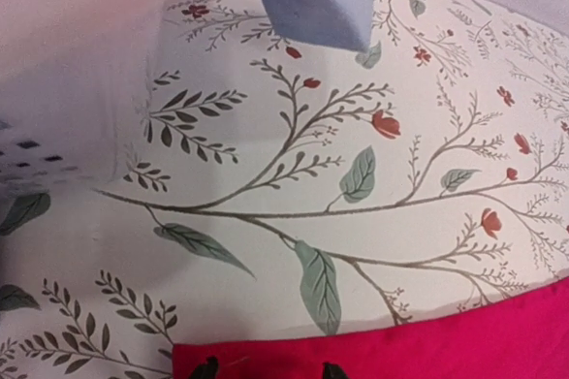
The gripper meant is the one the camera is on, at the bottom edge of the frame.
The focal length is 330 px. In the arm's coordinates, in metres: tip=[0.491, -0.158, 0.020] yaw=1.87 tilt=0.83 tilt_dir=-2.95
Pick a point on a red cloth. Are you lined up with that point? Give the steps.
Red cloth: at (487, 377)
Where the gripper would land if it went straight down: (263, 372)
Gap right in the picture ≈ 0.101 m
Gap up in the picture ≈ -0.014 m
Picture right, in the arm's axes = (cos(yaw), sin(yaw)) = (cos(1.87), sin(1.87)) = (-0.295, 0.956)
Picture up, in the arm's axes = (-sin(yaw), cos(yaw)) = (-0.956, -0.295)
Move = gap right × picture right + gap up × picture up = 0.101 × (-0.295, 0.956) + (-0.014) × (-0.956, -0.295) = (-0.016, 0.101) m
Goal = tip + move = (0.491, -0.158) + (-0.016, 0.101) = (0.475, -0.057) m
Distance to move = √((-0.016)² + 0.101²) = 0.102 m
Lined up (within 0.02 m)? 0.102 ≥ 0.02, so no
